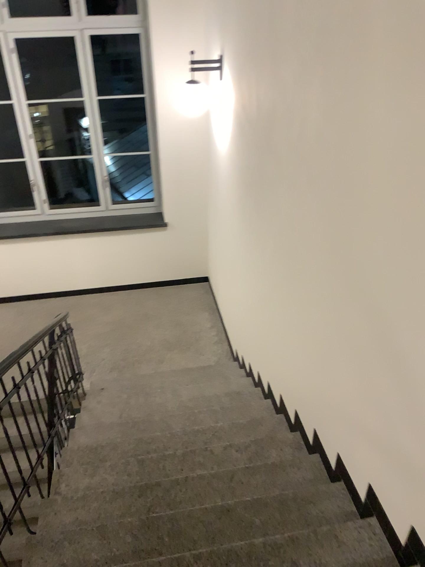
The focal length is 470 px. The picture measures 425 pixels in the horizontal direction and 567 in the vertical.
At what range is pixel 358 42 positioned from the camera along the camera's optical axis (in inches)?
70.6

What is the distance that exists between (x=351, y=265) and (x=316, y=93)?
0.84 m

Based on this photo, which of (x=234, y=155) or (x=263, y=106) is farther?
(x=234, y=155)

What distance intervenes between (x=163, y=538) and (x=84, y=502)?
1.82 ft

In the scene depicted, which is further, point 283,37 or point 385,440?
point 283,37

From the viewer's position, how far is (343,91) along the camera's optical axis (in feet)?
6.43

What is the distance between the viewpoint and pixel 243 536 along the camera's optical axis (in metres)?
2.11

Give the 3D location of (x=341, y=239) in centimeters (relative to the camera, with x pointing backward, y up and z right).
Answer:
(-214, 17, 59)

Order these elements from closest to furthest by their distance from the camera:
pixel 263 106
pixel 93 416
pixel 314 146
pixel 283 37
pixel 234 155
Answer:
pixel 314 146 < pixel 283 37 < pixel 263 106 < pixel 93 416 < pixel 234 155

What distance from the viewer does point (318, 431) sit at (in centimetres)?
271

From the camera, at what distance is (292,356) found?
10.0 feet

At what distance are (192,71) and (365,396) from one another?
348cm

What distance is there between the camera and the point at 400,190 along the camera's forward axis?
1.61 m

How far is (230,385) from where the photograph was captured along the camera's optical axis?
423cm

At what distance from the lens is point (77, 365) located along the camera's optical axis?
12.3 feet

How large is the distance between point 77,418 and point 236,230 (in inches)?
82.1

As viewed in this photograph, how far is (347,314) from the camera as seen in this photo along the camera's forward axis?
217cm

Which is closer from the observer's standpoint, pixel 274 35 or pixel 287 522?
pixel 287 522

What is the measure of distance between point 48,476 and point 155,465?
0.60 m

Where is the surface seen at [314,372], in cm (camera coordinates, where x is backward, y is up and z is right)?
(-269, -54, 59)

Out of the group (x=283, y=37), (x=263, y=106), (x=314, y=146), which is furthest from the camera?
(x=263, y=106)

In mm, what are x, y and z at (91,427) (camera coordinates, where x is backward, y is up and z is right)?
(-3504, -1116, -898)

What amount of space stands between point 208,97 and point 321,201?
2546mm
